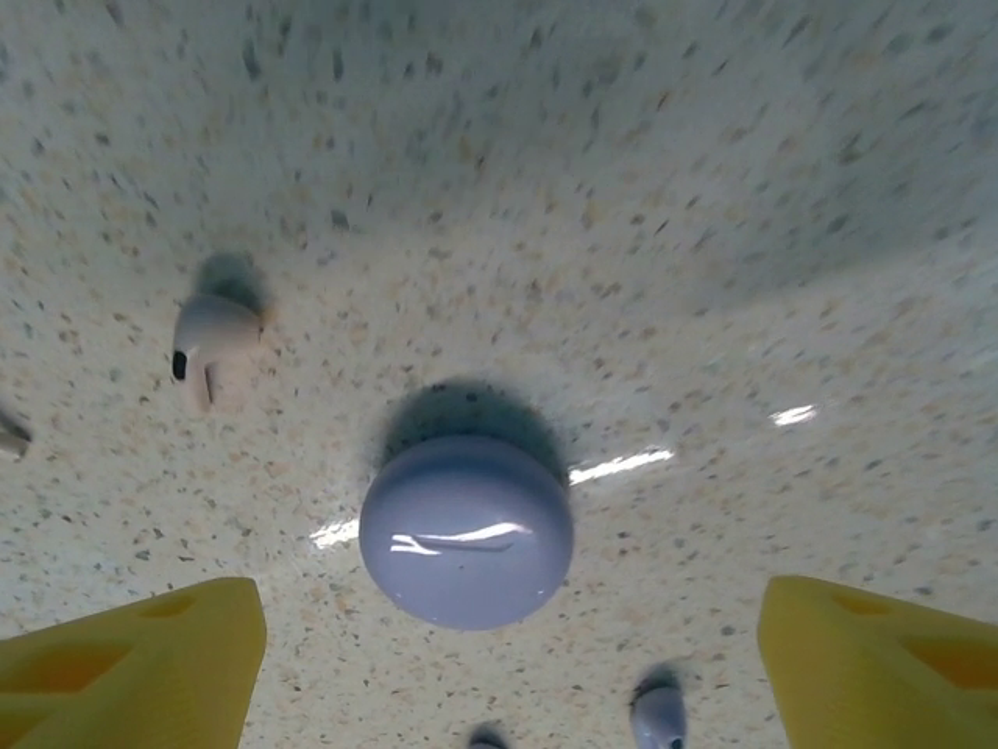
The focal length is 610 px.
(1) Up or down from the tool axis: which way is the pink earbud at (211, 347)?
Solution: Move the gripper up.
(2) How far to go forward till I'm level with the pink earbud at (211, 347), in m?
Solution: 0.046 metres more.
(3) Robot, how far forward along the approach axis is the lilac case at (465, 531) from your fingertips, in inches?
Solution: It's 1.3 inches.
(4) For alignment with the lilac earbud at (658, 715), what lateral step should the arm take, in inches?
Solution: 1.7 inches to the right or so.
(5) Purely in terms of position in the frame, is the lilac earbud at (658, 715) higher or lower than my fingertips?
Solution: In the frame, the lilac earbud at (658, 715) appears lower than the fingertips.
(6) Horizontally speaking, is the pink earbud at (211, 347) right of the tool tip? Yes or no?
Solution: no
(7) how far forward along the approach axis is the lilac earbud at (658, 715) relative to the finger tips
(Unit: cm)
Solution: The lilac earbud at (658, 715) is 4.2 centimetres ahead.
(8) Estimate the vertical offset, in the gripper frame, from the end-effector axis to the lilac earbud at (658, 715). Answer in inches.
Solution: Go 3.4 inches down.
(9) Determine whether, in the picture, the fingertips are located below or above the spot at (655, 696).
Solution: In the picture, the fingertips are above the spot at (655, 696).
